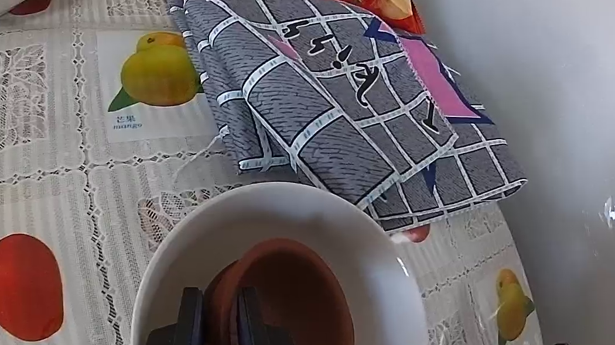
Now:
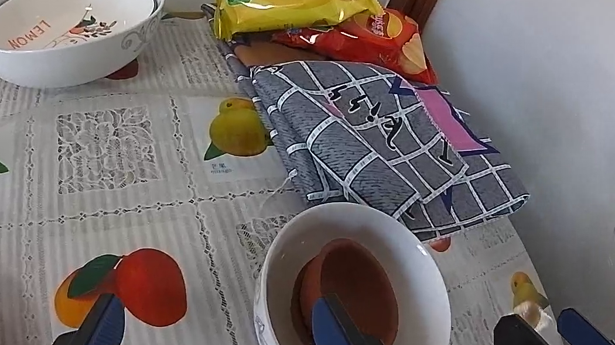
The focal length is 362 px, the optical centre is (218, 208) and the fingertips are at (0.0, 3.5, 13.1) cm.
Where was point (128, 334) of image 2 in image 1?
out of view
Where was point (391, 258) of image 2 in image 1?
[351, 267]
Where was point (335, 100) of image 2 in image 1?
[291, 38]
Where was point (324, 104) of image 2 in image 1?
[273, 42]
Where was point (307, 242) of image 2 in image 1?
[227, 239]
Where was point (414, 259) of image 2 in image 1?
[383, 266]
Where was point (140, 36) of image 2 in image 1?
out of view
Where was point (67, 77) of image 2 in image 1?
out of view
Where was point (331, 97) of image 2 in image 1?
[286, 34]
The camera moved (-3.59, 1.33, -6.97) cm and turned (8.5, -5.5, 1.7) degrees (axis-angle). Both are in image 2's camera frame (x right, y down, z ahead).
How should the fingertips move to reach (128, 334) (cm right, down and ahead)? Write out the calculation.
Same point in image 1: out of view, so can't triangulate
Estimated depth ≈ 20.2 cm
Right of the camera ≈ -5.4 cm
Down from the camera ≈ 7.5 cm
From the fingertips = (right, down, depth) - fingertips = (-5.4, 7.5, 20.2) - (0.0, 3.5, 13.1) = (-5.4, 4.0, 7.1) cm
Between the fingers? no
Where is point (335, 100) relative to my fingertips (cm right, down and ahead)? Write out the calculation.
Same point in image 1: (291, 38)
Lens distortion: too large to triangulate
Estimated depth ≈ 30.0 cm
Right of the camera ≈ 10.4 cm
Down from the camera ≈ -9.7 cm
From the fingertips = (right, down, depth) - fingertips = (10.4, -9.7, 30.0) - (0.0, 3.5, 13.1) = (10.4, -13.2, 16.9) cm
Between the fingers? no
